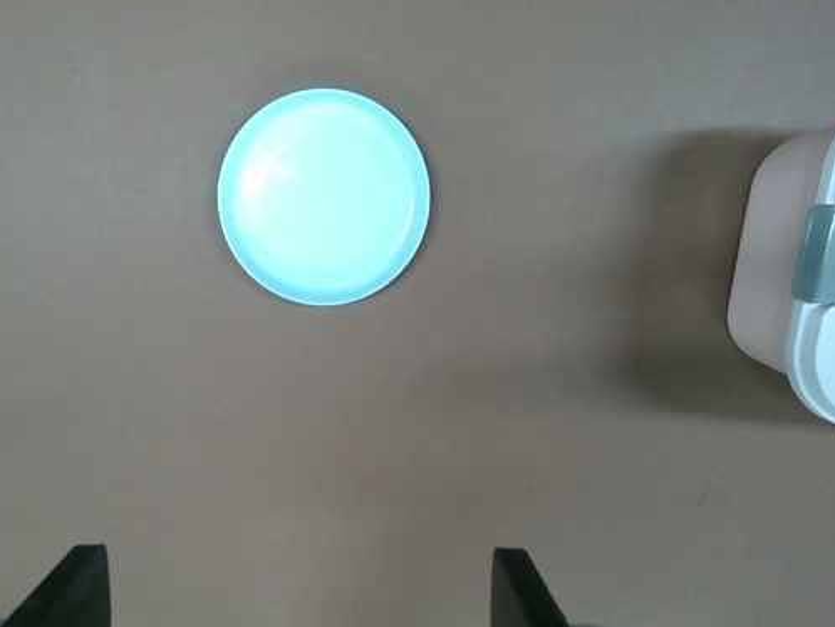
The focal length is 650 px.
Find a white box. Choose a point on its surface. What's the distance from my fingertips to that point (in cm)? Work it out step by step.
Where the fingertips would meet: at (299, 584), depth ≈ 16.4 cm
White box: at (822, 292), depth ≈ 42.7 cm
Forward = object depth - fingertip depth = 42.7 - 16.4 = 26.3 cm
Right of the fingertips ≈ 33.0 cm
Down from the fingertips ≈ -9.3 cm
Distance = √(forward² + right² + down²) = √(26.3² + 33.0² + (-9.3)²) = 43.2 cm
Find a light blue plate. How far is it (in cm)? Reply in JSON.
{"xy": [322, 198], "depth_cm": 57.5}
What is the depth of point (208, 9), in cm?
55.2
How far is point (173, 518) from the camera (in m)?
0.649
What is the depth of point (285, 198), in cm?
57.5
